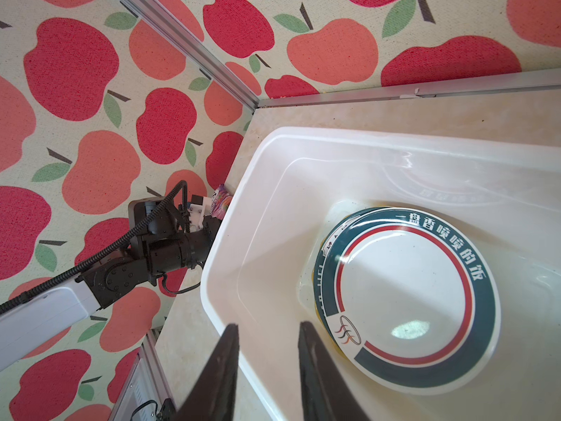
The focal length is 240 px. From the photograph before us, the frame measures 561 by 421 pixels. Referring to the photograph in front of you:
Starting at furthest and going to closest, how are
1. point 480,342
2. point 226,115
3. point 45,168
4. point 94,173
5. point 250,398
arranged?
1. point 226,115
2. point 94,173
3. point 45,168
4. point 250,398
5. point 480,342

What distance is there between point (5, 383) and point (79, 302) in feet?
1.618

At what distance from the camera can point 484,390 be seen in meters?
0.252

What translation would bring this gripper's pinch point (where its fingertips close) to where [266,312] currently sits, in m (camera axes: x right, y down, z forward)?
(-0.014, 0.081, 0.228)

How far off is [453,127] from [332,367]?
0.385 m

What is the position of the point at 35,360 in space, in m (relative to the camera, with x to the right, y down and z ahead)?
(-0.569, 0.325, 0.517)

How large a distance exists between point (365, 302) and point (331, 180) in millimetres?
157

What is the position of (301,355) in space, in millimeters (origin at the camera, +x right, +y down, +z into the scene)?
(7, 51, 91)

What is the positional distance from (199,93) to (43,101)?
33.1 cm

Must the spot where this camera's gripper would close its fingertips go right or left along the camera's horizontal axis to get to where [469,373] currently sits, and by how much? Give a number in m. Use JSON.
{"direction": "right", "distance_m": 0.169}

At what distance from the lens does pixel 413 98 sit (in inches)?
15.59

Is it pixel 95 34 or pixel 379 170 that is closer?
pixel 379 170

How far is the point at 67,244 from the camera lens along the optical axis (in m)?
0.503

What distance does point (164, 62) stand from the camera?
555 mm

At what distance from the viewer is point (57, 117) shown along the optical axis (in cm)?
44.6

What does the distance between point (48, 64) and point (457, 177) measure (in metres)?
0.678

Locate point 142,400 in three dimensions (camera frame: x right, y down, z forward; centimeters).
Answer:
(-36.2, 46.2, 60.3)

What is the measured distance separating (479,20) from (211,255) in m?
0.429

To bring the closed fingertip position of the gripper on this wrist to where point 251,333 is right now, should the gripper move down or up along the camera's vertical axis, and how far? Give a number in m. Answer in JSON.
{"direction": "down", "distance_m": 0.081}

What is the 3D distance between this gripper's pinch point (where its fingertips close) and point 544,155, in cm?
17.6

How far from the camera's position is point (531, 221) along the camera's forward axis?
198 mm

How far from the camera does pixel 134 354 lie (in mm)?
676

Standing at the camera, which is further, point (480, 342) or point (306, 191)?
point (306, 191)

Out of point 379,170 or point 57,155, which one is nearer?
point 379,170

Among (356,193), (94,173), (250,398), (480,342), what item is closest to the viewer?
(480,342)

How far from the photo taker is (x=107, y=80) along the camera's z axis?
48.8 cm

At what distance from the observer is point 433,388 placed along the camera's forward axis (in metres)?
0.235
